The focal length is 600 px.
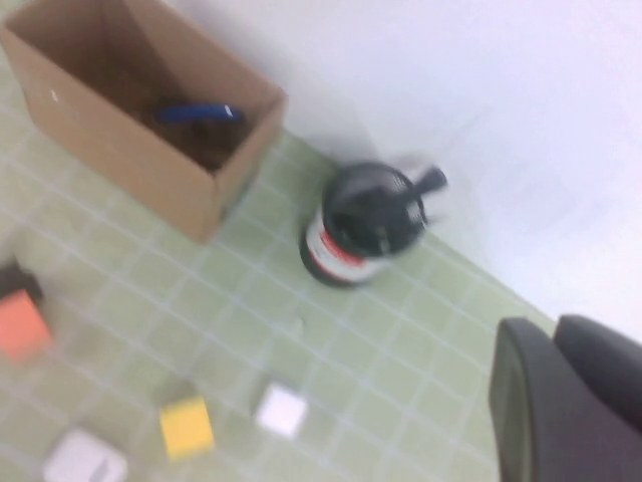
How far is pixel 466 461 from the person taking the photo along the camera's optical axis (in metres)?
0.557

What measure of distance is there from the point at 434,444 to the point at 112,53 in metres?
0.501

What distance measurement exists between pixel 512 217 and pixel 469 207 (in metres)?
0.042

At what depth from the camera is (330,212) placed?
1.700ft

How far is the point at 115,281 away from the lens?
21.06 inches

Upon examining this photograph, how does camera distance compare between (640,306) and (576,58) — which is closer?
(576,58)

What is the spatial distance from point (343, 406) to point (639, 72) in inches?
13.92

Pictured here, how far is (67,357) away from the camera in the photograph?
498 millimetres

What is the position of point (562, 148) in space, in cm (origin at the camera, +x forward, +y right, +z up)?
(49.9, 20.5, 8.2)

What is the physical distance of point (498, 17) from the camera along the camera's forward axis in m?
0.443

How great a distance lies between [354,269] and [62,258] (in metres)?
0.257

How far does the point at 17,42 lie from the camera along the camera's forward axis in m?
0.480

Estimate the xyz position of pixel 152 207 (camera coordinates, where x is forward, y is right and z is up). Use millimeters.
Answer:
(564, -149, 38)

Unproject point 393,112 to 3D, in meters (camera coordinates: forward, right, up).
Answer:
(0.569, 0.076, 0.127)

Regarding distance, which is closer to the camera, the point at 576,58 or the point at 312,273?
the point at 576,58

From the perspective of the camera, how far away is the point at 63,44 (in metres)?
0.558

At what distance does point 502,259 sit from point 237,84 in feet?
1.066

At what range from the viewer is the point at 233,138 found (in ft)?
2.048

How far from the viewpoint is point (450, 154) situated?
1.863 feet

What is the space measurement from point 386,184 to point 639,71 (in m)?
0.212

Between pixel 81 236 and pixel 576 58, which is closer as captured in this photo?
pixel 576 58
